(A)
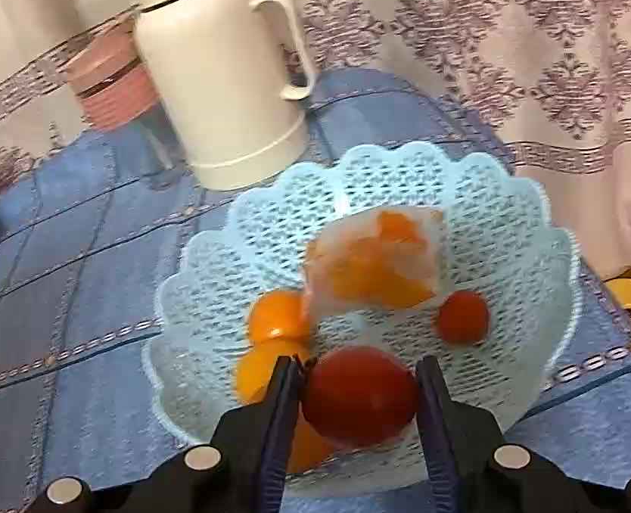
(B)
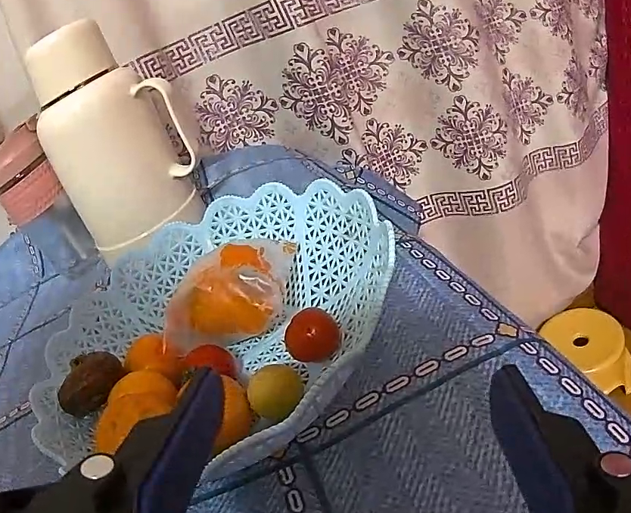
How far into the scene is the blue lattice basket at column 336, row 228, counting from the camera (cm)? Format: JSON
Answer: {"answer_cm": 27.1}
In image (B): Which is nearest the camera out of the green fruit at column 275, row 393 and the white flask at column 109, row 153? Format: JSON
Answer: {"answer": "green fruit"}
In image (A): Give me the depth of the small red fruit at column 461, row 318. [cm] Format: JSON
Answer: {"answer_cm": 21.6}
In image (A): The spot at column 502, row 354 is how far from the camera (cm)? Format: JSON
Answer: {"answer_cm": 20.2}
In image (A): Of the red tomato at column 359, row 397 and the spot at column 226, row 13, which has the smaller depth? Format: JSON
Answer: {"answer": "red tomato at column 359, row 397"}
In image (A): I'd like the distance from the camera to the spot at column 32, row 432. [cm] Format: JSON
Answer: {"answer_cm": 27.0}
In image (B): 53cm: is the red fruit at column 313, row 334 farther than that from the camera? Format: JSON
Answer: {"answer": false}
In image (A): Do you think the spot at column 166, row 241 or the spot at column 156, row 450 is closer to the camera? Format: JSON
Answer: {"answer": "spot at column 156, row 450"}
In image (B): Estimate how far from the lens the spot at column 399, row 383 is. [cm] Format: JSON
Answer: {"answer_cm": 20.6}
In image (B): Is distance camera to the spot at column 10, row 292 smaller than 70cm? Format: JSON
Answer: {"answer": true}
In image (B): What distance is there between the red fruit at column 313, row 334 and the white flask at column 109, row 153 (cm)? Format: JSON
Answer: {"answer_cm": 28.6}
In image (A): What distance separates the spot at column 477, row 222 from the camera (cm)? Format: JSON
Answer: {"answer_cm": 25.3}
